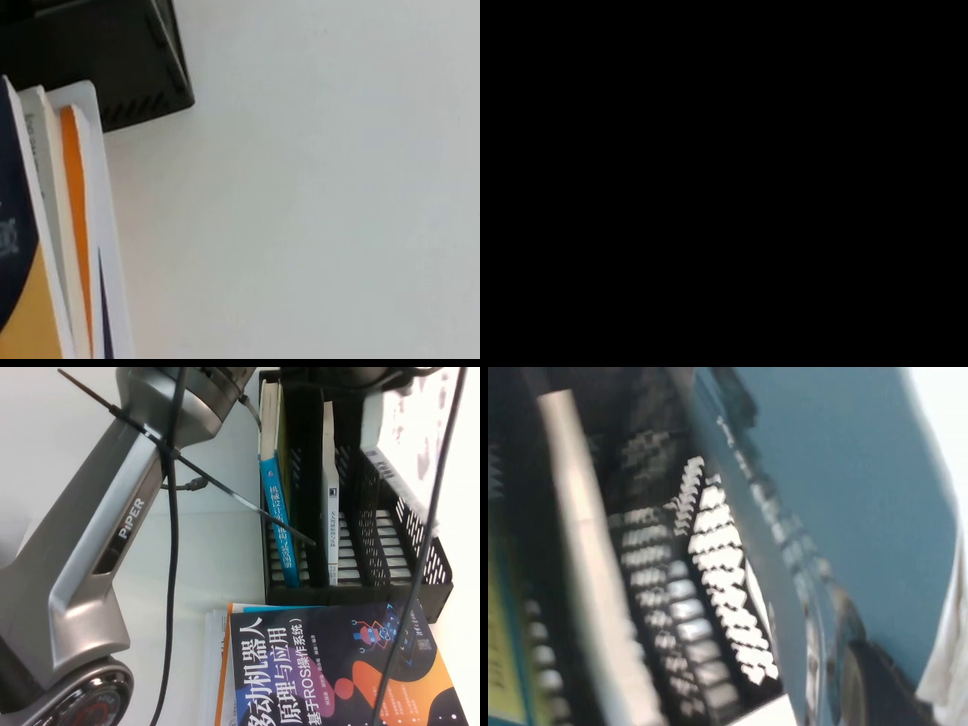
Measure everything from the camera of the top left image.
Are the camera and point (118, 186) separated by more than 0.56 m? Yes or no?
no
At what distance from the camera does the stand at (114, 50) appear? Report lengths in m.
Its depth is about 0.359 m.
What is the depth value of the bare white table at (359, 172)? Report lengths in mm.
Estimated at 386 mm.
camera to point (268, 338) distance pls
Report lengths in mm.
It's 360 mm away.
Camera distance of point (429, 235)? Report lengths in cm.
The camera is 36.8 cm from point (429, 235).
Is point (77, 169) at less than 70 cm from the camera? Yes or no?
yes
